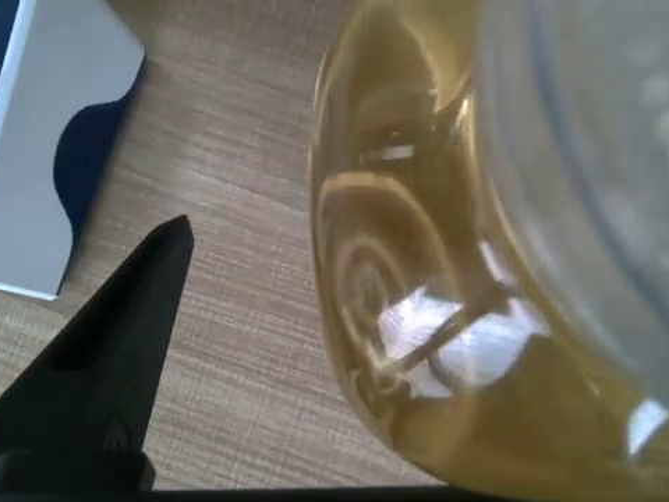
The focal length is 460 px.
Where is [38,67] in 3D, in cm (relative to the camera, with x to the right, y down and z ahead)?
(-8.6, -5.3, 13.1)

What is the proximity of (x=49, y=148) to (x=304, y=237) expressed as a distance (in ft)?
0.312

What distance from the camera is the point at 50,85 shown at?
13.6cm

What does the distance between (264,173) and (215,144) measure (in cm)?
2.5

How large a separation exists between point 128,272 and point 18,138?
71 millimetres

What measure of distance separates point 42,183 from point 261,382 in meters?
0.105

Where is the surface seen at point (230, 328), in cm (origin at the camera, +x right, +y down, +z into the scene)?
(-4.2, 3.1, 18.6)

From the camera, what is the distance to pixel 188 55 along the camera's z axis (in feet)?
0.664

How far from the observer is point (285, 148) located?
0.197 meters

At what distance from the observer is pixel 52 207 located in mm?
152

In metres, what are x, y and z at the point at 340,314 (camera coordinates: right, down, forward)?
(0.003, 0.024, 0.175)

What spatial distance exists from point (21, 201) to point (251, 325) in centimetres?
9.0

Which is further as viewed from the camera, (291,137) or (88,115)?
(291,137)

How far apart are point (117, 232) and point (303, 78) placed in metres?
0.103

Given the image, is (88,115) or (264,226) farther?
(264,226)

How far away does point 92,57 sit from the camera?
0.492 feet

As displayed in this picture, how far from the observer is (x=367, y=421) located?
0.178 metres

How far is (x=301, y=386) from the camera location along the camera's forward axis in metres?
0.183

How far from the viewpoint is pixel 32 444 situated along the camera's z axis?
6.4 centimetres

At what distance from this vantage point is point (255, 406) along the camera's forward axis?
18.2 cm
